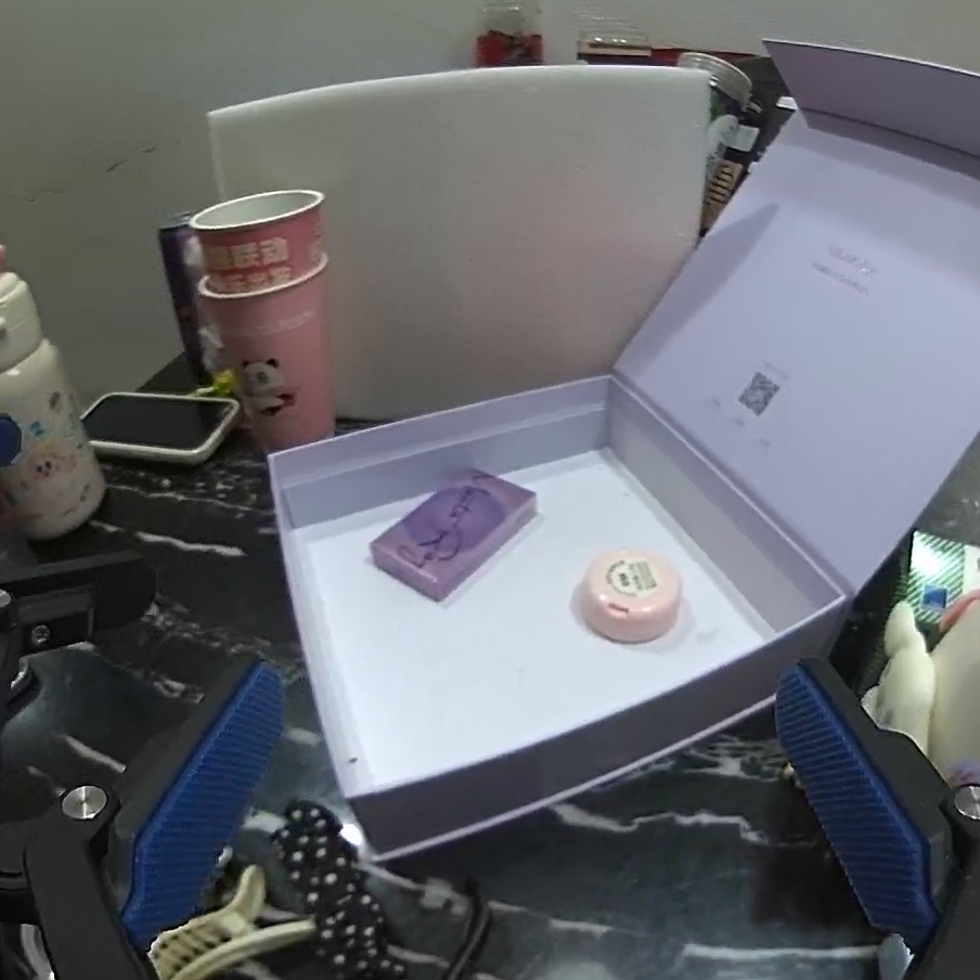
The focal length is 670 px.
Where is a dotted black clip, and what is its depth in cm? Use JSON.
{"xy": [345, 913], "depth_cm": 19.2}
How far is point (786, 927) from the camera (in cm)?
20.1
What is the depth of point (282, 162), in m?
0.396
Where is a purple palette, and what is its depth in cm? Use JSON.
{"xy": [453, 533], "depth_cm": 36.4}
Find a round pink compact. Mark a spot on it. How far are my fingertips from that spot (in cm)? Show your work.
Where the fingertips would meet: at (537, 654), depth ~ 12.9 cm
Round pink compact: at (632, 595), depth ~ 31.7 cm
Forward = object depth - fingertip depth = 31.7 - 12.9 = 18.8 cm
Right of the fingertips ~ 4.7 cm
Down from the fingertips ~ 2.4 cm
Straight-line distance = sqrt(forward**2 + right**2 + down**2) = sqrt(18.8**2 + 4.7**2 + 2.4**2) = 19.5 cm
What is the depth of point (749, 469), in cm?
32.7
